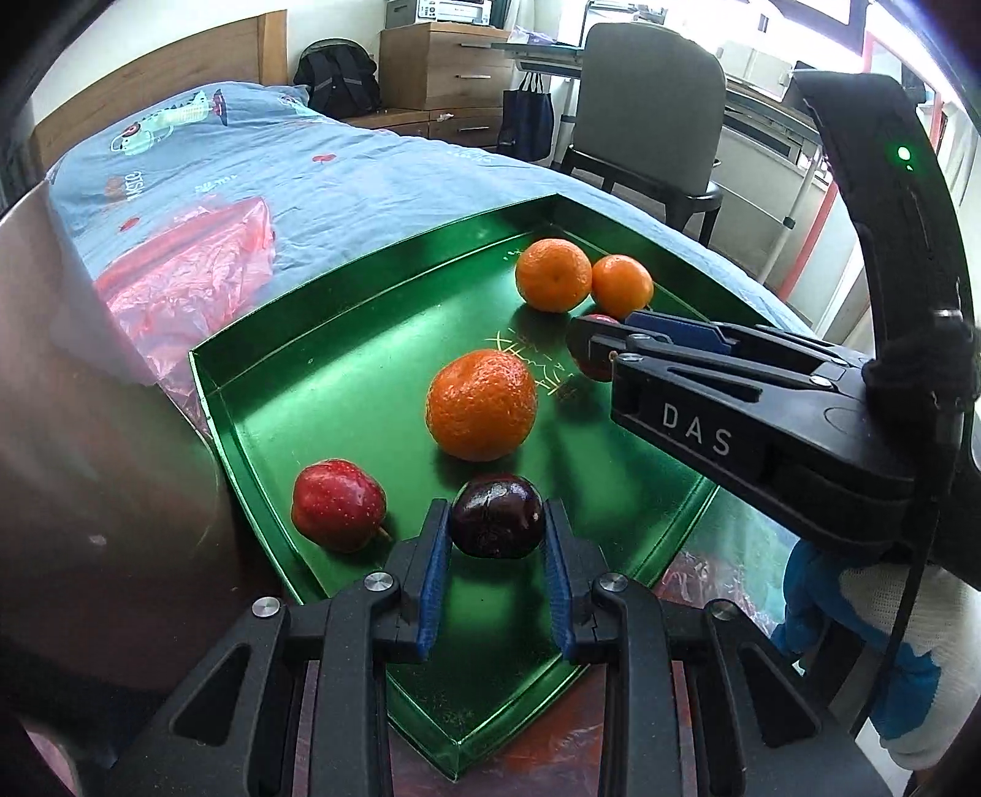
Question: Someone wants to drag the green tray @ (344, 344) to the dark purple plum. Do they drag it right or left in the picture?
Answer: right

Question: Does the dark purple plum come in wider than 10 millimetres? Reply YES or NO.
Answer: YES

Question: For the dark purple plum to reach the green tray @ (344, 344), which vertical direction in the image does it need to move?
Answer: up

